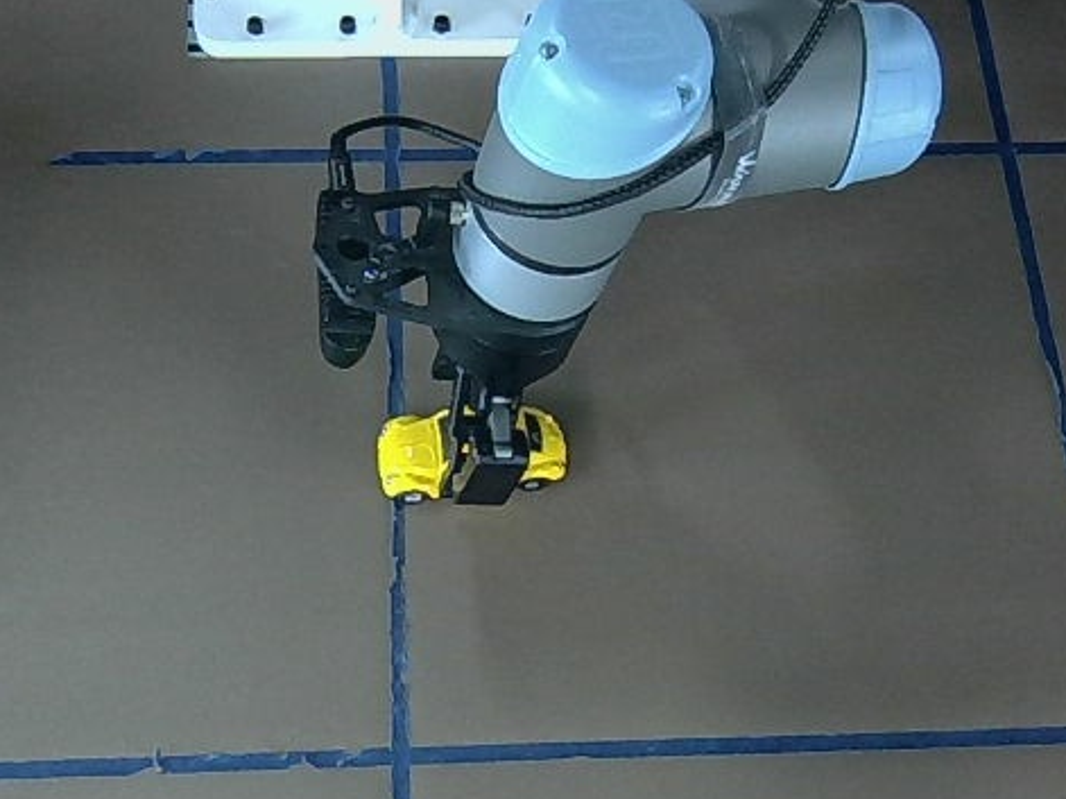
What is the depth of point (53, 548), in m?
0.877
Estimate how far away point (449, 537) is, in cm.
88.6
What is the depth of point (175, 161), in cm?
98.5
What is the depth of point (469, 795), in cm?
82.3
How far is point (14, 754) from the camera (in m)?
0.825
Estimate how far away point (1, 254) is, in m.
0.955
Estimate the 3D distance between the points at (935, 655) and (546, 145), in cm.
40.4
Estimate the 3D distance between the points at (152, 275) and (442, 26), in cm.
25.6
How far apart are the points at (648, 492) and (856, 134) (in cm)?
29.4
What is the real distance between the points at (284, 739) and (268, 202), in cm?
34.9
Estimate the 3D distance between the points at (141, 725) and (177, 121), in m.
0.409
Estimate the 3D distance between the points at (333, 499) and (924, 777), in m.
0.361
